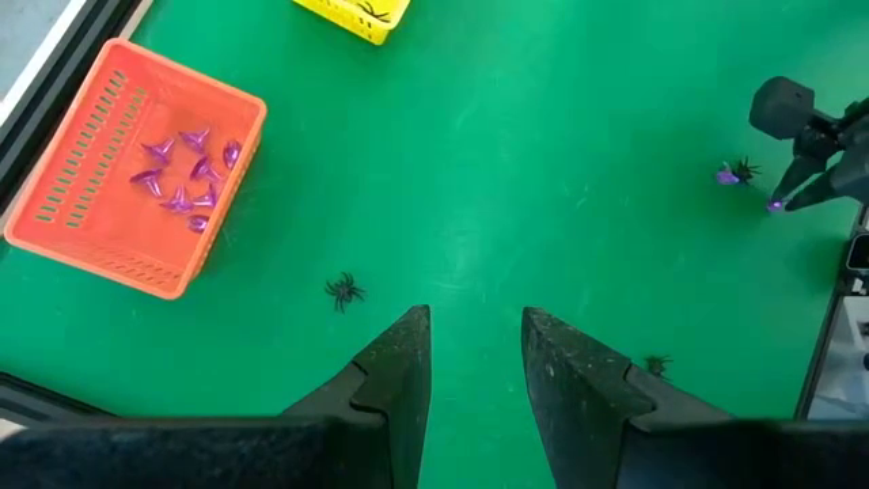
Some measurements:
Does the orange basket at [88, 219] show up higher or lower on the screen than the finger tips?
Higher

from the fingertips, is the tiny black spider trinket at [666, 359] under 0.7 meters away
Yes

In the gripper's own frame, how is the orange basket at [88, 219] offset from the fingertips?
Left 0.276 meters / down 0.036 meters / forward 0.221 meters

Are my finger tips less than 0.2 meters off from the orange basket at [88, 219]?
No

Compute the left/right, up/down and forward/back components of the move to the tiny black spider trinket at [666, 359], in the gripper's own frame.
Right 0.210 meters / down 0.190 meters / forward 0.267 meters

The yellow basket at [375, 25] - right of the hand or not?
No

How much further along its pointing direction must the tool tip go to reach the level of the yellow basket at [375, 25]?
~0.295 meters

